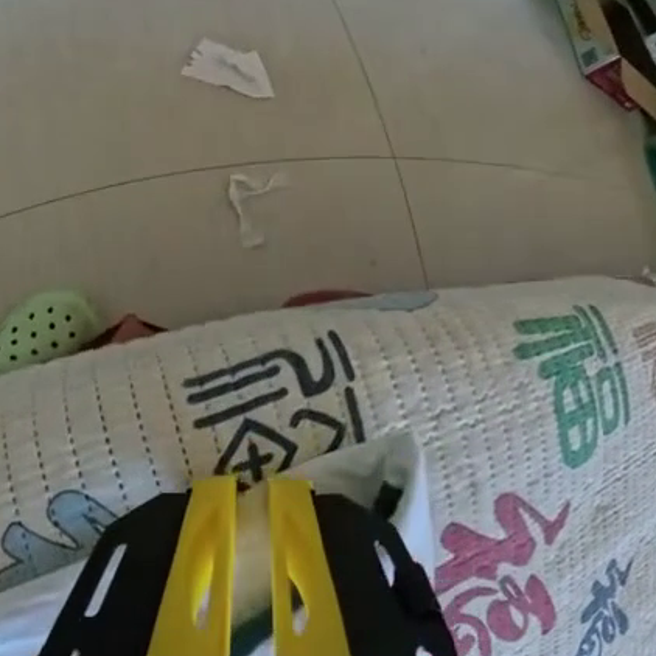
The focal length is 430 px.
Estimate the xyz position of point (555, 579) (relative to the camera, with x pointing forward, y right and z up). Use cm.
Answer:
(22.8, 15.3, -14.3)

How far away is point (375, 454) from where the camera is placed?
0.17 m

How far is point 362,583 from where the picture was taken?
74 mm

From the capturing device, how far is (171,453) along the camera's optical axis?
0.15m

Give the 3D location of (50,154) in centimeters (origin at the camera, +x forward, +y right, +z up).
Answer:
(58.4, -39.6, 29.9)

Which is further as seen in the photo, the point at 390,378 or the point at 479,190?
the point at 479,190

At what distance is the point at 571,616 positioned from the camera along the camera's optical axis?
0.765 ft

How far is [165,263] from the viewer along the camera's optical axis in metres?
0.62

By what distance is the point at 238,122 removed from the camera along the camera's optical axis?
711mm

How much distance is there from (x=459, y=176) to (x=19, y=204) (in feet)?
2.55

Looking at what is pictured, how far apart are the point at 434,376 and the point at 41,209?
0.62 meters

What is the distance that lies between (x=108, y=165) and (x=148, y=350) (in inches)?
22.41

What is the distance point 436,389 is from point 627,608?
0.904 ft

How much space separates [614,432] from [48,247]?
0.68 m

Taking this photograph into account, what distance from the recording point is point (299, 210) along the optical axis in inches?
28.54

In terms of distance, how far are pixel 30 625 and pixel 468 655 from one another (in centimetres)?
22.8

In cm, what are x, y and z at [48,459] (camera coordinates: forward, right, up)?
(13.5, -10.4, -4.2)

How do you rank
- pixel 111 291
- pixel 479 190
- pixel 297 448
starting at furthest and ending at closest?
pixel 479 190 → pixel 111 291 → pixel 297 448

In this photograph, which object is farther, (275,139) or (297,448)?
(275,139)

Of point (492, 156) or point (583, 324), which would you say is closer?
point (583, 324)

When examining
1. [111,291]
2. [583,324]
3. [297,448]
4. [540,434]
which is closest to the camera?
[297,448]

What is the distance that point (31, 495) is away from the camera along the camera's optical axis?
0.13 metres

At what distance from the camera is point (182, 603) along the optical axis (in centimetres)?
6.4
